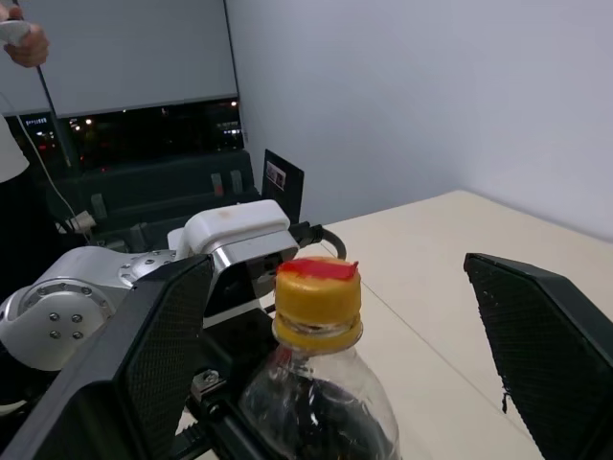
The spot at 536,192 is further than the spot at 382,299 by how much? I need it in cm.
Close to 18.6 cm.

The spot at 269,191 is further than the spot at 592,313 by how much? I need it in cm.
Close to 102.8 cm.

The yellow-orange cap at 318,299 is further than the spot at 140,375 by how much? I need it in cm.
Close to 4.5 cm.

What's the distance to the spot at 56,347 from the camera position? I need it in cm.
It's roughly 22.0 cm from the lens.

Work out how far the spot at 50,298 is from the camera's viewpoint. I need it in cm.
Estimated at 21.2 cm.

